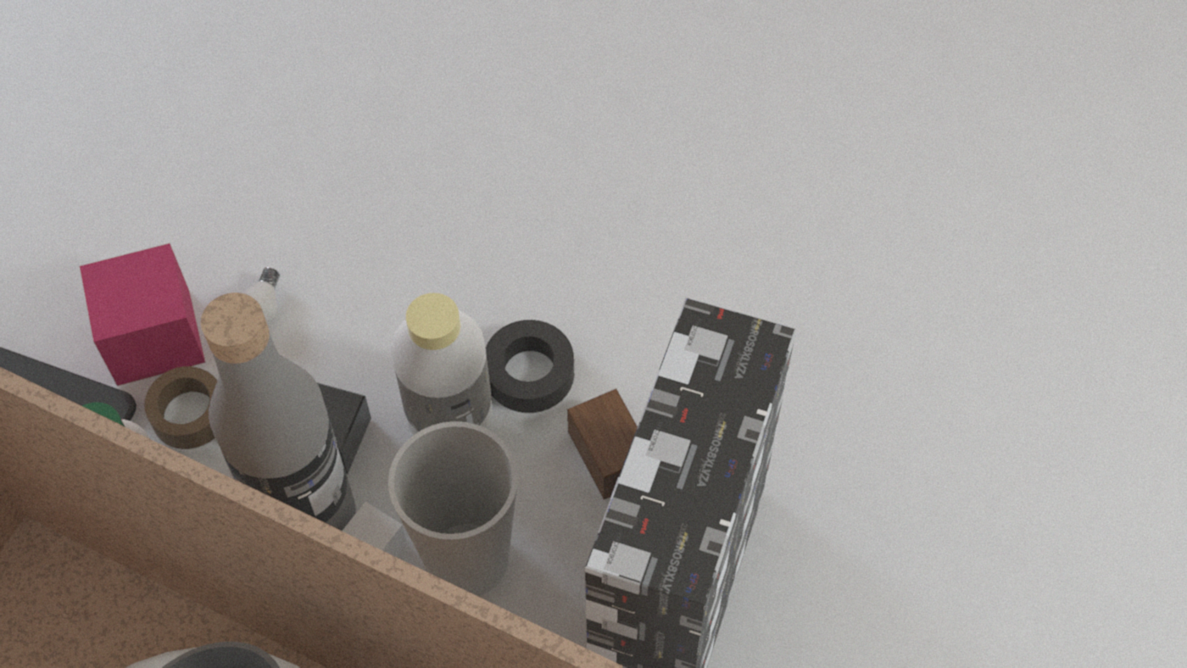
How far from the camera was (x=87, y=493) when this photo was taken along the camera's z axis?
885 millimetres

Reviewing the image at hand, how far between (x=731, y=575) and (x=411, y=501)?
18.2cm

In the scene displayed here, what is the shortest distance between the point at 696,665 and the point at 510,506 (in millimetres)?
130

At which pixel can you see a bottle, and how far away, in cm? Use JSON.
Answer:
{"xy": [441, 365], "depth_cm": 94.7}

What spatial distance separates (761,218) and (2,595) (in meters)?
0.528

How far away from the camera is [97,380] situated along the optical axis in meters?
1.050

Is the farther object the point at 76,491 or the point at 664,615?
the point at 76,491

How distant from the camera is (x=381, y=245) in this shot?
43.28 inches

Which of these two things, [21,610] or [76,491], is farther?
[21,610]

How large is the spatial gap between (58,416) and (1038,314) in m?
0.609

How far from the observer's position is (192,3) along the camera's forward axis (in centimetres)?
120.4

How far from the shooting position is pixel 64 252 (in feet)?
3.602

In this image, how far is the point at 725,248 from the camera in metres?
1.097

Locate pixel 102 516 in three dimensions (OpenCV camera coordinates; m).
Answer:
(-0.268, 0.100, 0.911)

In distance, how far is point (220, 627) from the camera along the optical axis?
96.5cm

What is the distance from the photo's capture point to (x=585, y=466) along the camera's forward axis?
3.341ft

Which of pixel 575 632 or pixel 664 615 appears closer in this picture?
pixel 664 615

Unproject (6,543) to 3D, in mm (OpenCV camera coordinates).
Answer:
(-348, 124, 991)
